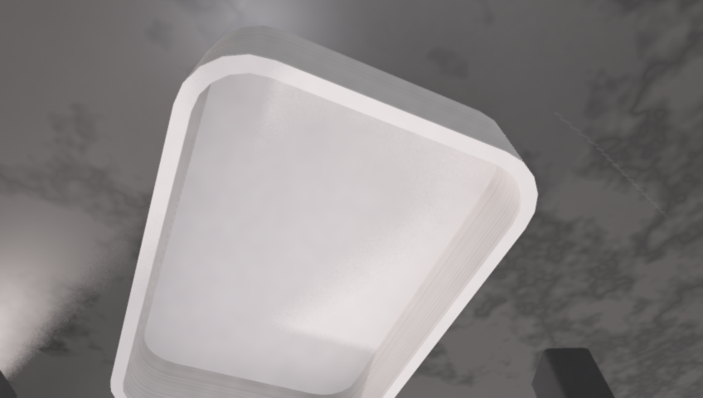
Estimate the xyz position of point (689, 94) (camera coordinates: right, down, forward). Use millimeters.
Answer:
(92, -28, 127)

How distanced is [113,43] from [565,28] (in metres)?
0.11

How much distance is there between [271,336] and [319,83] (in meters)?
0.11

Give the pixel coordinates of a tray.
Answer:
(312, 227)

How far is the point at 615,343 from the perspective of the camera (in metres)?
0.18

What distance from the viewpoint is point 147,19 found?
0.11 m

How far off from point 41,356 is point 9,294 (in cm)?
3.2

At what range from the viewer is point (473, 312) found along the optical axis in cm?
17.2

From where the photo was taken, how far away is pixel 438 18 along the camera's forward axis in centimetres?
11.4

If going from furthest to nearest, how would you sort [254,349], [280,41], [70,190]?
[254,349]
[70,190]
[280,41]

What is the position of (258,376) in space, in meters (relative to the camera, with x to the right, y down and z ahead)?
(-0.037, 0.070, 0.184)

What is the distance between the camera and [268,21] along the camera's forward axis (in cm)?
11.3

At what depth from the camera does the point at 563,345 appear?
0.18m

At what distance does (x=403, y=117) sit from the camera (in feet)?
0.34

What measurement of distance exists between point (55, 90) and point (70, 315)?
0.09m

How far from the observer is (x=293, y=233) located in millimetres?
146

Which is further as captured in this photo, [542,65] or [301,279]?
[301,279]

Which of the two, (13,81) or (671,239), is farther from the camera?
(671,239)
